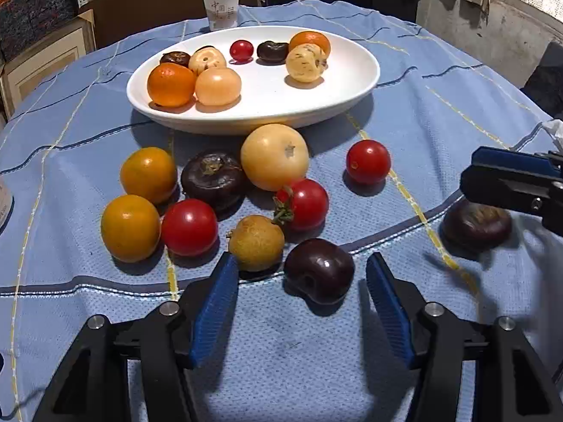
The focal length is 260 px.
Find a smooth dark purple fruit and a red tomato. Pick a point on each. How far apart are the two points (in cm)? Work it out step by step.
Smooth dark purple fruit: at (318, 269), depth ≈ 11.3 cm
Red tomato: at (189, 222), depth ≈ 12.4 cm
Gap across the image ≈ 6.6 cm
Depth gap = 12.4 - 11.3 = 1.1 cm
Straight-line distance = sqrt(gap across the image^2 + depth gap^2) = sqrt(6.6^2 + 1.1^2) = 6.7 cm
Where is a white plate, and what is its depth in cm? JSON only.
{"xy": [268, 101], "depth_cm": 22.6}
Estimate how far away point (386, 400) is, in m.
0.089
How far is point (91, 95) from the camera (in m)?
0.265
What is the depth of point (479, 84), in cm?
30.6
